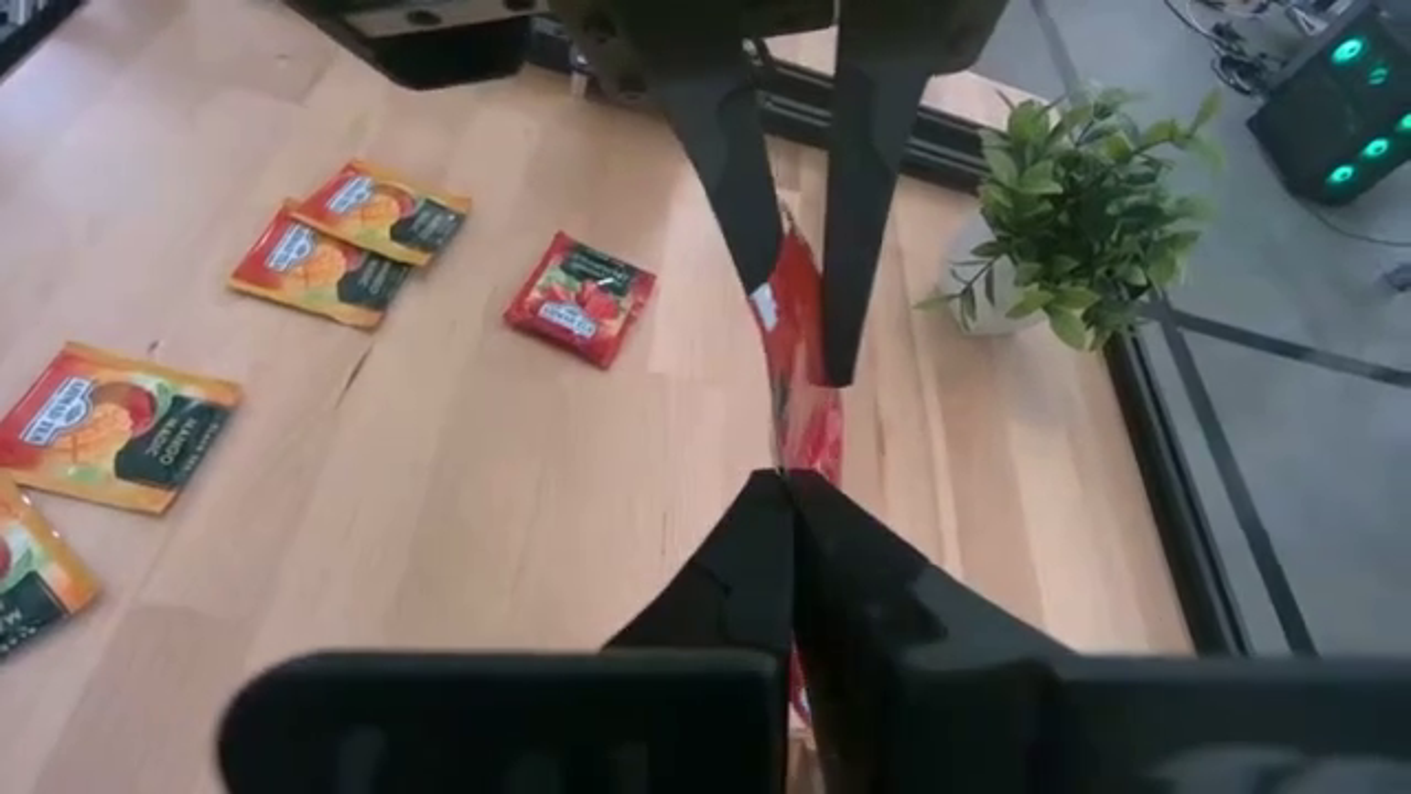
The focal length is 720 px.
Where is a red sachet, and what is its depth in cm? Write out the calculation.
Pixel: (585, 294)
Edge pixels: (532, 276), (632, 323)
Span in the image = √((632 - 532)² + (323 - 276)²) = 110 px
Physical span ≈ 6.3 cm
Distance from the camera = focal length · physical span / span in the image = 720 · 6.3 / 110 = 41.2 cm
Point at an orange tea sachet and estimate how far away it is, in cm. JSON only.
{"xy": [111, 431], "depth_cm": 30.4}
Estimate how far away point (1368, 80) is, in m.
2.415
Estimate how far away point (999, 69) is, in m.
2.523
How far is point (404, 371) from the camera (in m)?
0.362
